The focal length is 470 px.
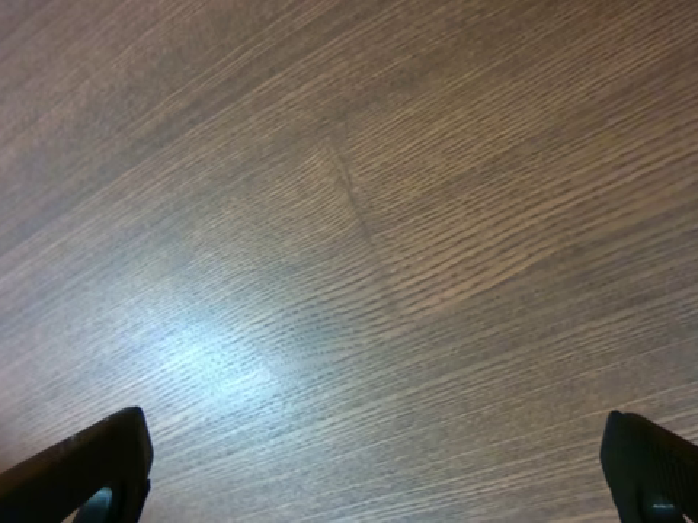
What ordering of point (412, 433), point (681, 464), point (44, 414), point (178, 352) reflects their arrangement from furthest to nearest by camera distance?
1. point (44, 414)
2. point (178, 352)
3. point (412, 433)
4. point (681, 464)

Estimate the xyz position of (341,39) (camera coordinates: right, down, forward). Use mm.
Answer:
(-4, -110, 234)

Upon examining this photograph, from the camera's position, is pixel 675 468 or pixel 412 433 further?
pixel 412 433

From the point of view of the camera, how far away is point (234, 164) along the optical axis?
256 mm

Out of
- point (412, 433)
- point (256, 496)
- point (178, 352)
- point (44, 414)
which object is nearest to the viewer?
point (412, 433)

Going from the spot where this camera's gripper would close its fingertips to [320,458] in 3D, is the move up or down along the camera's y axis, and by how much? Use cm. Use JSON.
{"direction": "down", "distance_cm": 6.1}

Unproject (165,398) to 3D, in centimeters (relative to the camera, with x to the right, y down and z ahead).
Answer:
(-10.1, 7.6, 26.8)

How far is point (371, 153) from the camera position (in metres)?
0.226

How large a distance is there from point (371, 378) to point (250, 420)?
71 millimetres

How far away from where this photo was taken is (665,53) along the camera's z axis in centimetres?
17.8

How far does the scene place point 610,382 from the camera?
0.183m

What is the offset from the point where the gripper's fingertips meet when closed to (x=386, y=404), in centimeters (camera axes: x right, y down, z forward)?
(1.0, 3.2, 12.5)

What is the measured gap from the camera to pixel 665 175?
177 millimetres

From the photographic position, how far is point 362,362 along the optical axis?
22.4 cm

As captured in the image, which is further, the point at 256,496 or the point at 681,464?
the point at 256,496

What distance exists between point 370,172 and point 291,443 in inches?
5.49

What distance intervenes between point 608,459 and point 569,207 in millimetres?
125

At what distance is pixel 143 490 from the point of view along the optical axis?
3.78 inches

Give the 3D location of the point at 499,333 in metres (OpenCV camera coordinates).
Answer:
(0.066, 0.031, 0.200)

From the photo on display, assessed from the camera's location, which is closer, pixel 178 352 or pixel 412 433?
pixel 412 433

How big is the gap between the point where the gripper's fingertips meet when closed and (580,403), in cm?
13.0

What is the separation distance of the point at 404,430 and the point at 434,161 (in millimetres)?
124

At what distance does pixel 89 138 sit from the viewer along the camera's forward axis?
11.68 inches

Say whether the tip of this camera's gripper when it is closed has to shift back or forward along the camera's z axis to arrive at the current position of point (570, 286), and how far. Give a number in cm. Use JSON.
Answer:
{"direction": "forward", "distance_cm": 9.5}

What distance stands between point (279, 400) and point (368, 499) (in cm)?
6.4

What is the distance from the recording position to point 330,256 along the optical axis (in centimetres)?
23.2

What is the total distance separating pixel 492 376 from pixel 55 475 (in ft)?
0.551
